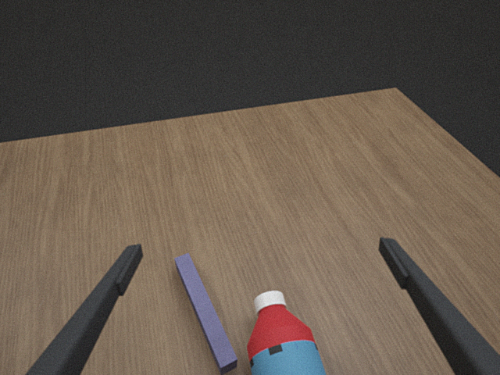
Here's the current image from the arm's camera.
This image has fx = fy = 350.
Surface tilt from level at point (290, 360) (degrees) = 4
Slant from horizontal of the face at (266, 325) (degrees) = 43
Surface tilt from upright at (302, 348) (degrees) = 68
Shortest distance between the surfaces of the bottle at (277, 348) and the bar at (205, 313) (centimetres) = 1.0
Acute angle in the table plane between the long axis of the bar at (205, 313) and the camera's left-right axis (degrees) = 63
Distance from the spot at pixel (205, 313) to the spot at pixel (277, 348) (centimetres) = 8.8
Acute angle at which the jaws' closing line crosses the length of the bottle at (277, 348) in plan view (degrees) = 78
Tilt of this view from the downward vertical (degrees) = 44
